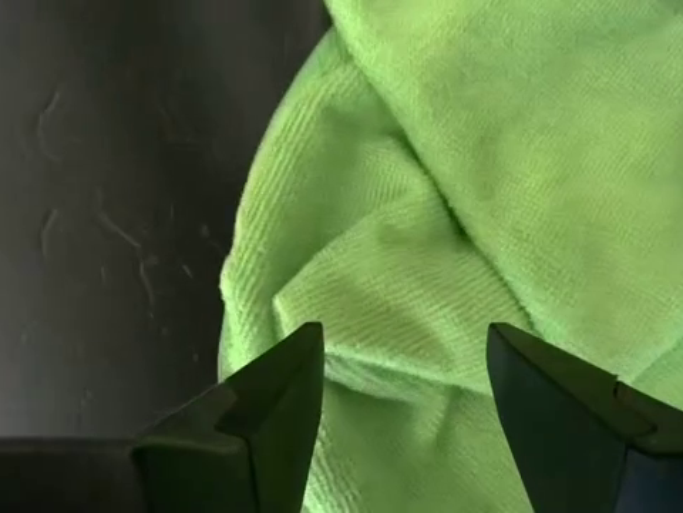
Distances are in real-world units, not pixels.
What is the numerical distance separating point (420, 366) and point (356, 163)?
0.205 feet

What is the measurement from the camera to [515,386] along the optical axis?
0.09 m

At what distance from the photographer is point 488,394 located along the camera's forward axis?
136 millimetres

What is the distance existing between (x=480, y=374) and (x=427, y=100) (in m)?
0.08

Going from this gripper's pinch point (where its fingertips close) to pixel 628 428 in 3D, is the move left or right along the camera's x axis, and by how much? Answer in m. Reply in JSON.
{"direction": "right", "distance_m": 0.022}

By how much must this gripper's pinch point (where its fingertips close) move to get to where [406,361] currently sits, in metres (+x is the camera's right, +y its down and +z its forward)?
(0.001, 0.007, 0.013)

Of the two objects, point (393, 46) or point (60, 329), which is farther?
point (60, 329)

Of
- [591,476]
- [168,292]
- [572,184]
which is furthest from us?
[168,292]

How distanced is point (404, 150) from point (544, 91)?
0.04 m

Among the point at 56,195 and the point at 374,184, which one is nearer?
the point at 374,184

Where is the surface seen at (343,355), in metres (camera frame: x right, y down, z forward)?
(0.001, 0.026, 0.121)

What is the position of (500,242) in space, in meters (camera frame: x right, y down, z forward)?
(0.044, -0.004, 0.126)

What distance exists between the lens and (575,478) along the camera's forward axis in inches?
2.66

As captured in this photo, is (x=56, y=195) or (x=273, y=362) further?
(x=56, y=195)

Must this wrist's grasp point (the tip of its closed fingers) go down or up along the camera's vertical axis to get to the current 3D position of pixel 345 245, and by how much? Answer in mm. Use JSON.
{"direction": "up", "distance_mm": 23}

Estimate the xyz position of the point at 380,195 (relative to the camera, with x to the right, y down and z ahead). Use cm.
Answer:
(1.2, -1.8, 13.7)

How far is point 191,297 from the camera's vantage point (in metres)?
0.16

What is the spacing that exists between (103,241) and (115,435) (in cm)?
6.6

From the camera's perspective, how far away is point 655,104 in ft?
0.44

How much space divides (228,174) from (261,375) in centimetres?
9.9

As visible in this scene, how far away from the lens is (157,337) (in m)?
0.16

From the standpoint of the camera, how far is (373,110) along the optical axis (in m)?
0.14

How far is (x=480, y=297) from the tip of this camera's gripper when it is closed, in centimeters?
2.9

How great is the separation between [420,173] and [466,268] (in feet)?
0.10

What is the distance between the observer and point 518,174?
0.13 m

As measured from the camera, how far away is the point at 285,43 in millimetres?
162

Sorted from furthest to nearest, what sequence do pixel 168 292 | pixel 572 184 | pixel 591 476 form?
pixel 168 292 > pixel 572 184 > pixel 591 476
